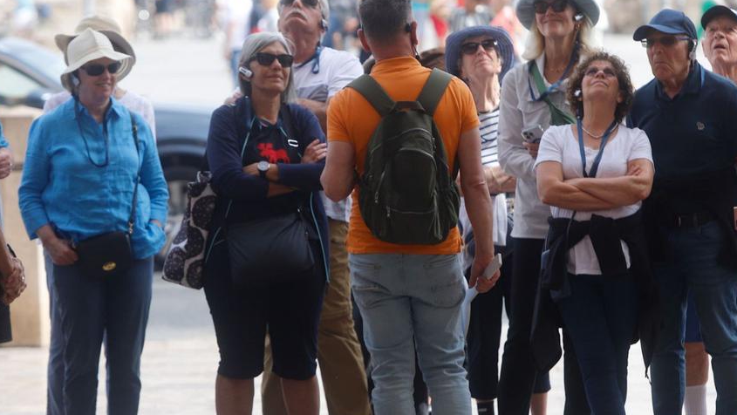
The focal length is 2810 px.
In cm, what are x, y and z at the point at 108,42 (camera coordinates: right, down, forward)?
(-115, -73, 1243)

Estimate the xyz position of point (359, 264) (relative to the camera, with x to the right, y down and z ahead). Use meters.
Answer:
(-0.03, 0.22, 10.66)

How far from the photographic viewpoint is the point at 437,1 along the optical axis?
135 feet

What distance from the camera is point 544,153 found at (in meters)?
11.4

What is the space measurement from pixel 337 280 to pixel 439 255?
7.19 ft

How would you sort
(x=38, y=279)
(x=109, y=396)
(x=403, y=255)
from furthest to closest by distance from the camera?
1. (x=38, y=279)
2. (x=109, y=396)
3. (x=403, y=255)

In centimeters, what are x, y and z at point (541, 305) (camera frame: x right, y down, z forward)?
(71, 41, 1164)

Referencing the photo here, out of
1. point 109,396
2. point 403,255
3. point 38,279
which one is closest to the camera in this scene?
point 403,255

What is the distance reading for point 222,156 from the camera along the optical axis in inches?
446

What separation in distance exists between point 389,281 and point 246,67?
1.56 metres

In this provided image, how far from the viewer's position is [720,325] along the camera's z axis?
1200 centimetres

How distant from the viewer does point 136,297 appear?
12.2 m

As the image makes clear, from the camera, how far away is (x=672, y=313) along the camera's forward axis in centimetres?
1215

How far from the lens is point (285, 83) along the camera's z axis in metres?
11.7

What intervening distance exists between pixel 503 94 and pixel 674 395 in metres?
1.53

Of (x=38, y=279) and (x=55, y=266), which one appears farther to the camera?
(x=38, y=279)

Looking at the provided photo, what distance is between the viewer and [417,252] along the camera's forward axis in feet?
34.4

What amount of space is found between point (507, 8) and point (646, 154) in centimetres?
2378

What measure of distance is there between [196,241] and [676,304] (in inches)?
85.1

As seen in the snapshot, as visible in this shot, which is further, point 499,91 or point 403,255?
point 499,91

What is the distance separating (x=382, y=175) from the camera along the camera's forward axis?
10140mm

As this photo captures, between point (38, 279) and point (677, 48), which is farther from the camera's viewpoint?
point (38, 279)

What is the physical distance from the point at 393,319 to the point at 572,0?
2216 mm
